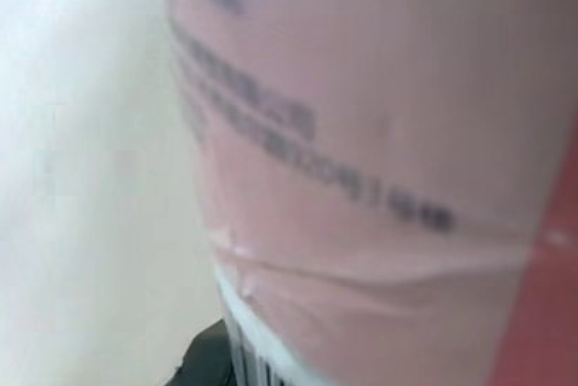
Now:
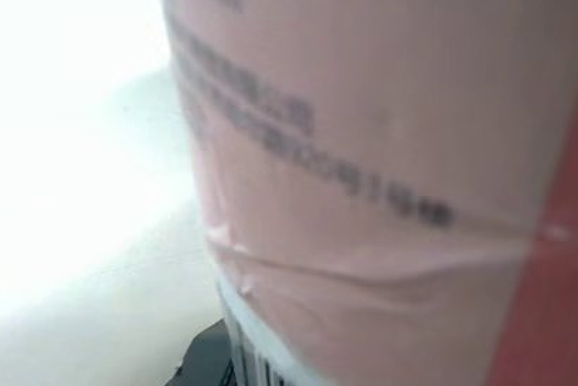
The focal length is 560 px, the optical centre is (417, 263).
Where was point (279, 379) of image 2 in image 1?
on the gripper
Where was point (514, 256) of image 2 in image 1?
moved
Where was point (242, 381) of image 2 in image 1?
on the gripper
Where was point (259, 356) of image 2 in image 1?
on the gripper
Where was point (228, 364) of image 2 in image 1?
on the gripper
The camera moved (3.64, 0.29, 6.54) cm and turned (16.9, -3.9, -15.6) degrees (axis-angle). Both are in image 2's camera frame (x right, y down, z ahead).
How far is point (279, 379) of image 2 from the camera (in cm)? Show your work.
Match in image 1: it moves with the camera, so can't triangulate
Depth ≈ 5.5 cm
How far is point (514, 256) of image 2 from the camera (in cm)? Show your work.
Match in image 1: it moved, so can't triangulate
Depth ≈ 4.6 cm
